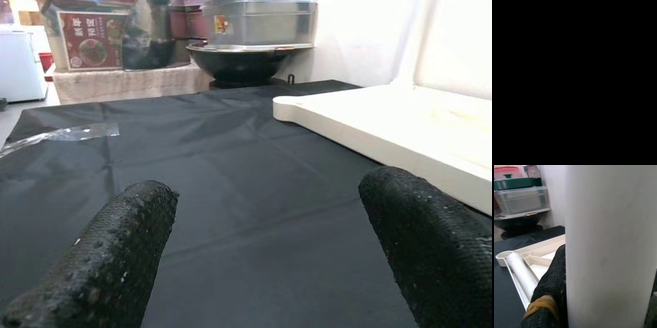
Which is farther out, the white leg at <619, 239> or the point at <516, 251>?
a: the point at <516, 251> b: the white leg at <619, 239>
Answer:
a
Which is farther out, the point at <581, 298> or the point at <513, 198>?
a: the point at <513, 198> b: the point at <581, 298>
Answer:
a
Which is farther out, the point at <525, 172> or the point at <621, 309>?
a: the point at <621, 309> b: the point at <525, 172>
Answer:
b
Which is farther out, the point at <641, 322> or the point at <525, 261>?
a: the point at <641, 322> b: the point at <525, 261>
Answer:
b
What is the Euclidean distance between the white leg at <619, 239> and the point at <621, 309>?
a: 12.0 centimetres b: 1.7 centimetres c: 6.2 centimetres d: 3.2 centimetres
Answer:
d
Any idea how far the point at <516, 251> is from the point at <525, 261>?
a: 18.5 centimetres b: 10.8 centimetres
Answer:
b
